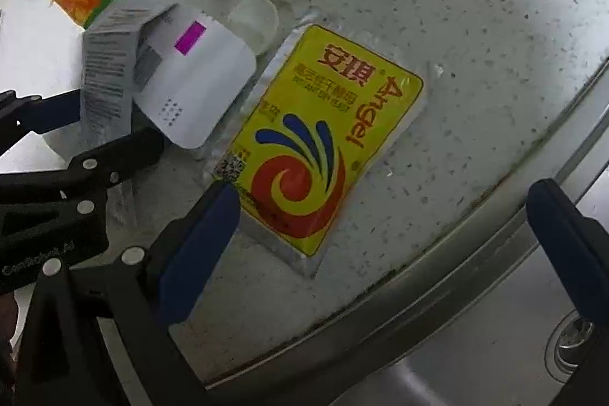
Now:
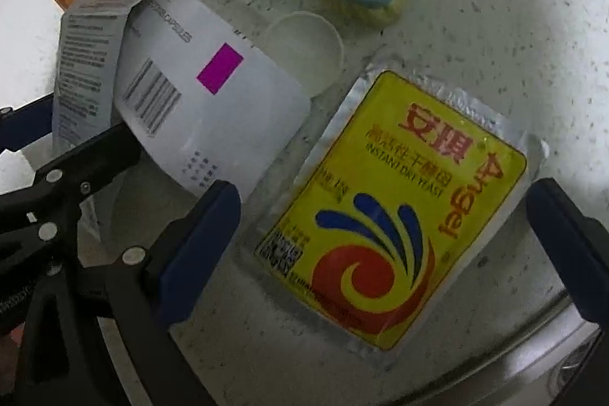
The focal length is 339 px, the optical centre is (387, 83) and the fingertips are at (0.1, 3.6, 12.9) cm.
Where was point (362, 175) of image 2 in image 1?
[290, 100]
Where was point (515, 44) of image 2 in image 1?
out of view
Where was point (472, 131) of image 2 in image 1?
[375, 61]
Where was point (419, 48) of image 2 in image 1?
[337, 6]
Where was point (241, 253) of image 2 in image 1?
[203, 175]
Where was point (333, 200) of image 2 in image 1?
[268, 121]
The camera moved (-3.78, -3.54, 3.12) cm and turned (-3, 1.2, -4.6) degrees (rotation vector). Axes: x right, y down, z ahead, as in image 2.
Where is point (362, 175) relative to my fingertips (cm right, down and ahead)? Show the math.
In image 1: (290, 100)
Lens distortion: small
Corrected for the turn = (290, 100) rotated by (3, -1.2, 4.6) degrees = (282, 74)
Disparity in y = 74 - 175 = -101 px
Pixels from centre = 74 - 83 = -9 px
Depth = (focal length * move down - pixels from centre * move ahead) / disparity = (339 * (-3.54) - (-9) * 3.12) / (-101) = (-1200.06 - (-28.08)) / (-101) = -1171.98 / (-101) = 11.6 cm
Right of the camera: about -0.9 cm
Down from the camera: about 3.3 cm
From the fingertips = (right, down, depth) - fingertips = (-0.9, 3.3, 11.6) - (0.1, 3.6, 12.9) = (-1.0, -0.3, -1.3) cm
Between the fingers? yes
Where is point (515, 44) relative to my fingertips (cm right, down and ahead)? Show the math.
In image 1: out of view, so can't triangulate
Depth: about 12.9 cm
Right of the camera: about 5.2 cm
Down from the camera: about -1.5 cm
From the fingertips = (right, down, depth) - fingertips = (5.2, -1.5, 12.9) - (0.1, 3.6, 12.9) = (5.1, -5.1, 0.0) cm
Between the fingers? no
